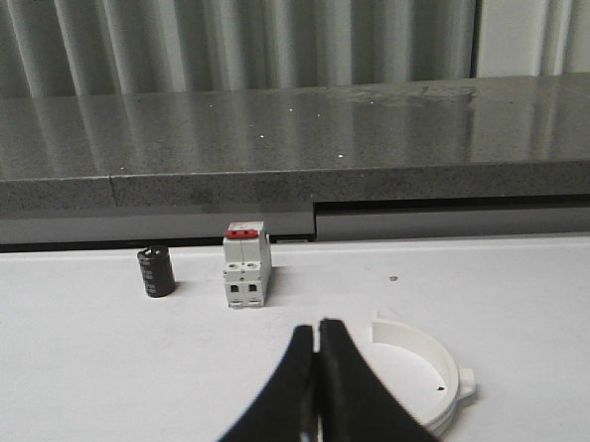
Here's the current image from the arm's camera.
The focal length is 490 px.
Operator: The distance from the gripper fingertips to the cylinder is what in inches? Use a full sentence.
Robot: The distance separating the cylinder from the fingertips is 15.8 inches.
